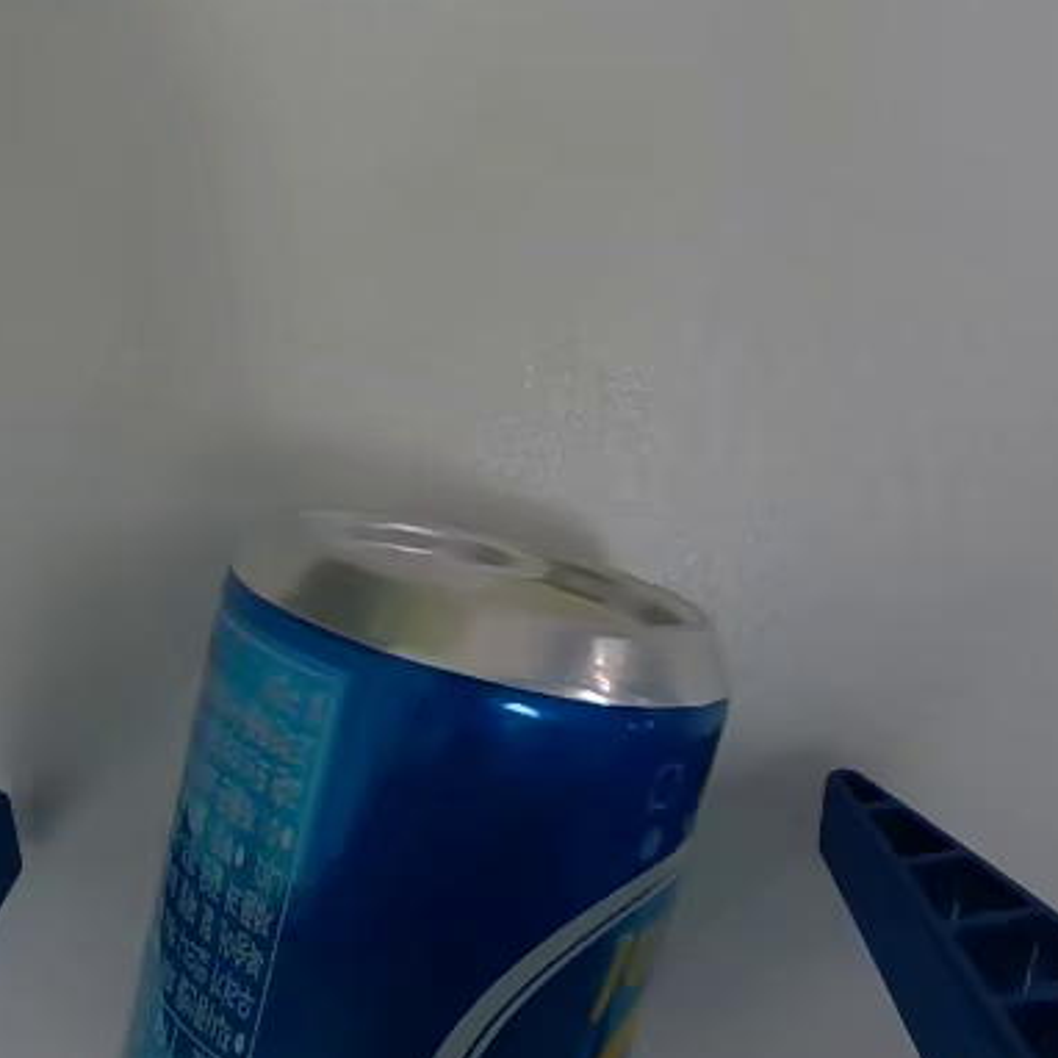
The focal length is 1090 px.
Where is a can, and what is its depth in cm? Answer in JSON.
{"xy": [419, 970], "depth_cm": 9.1}
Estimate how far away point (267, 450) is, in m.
0.138
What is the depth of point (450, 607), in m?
0.090
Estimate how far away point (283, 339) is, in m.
0.137
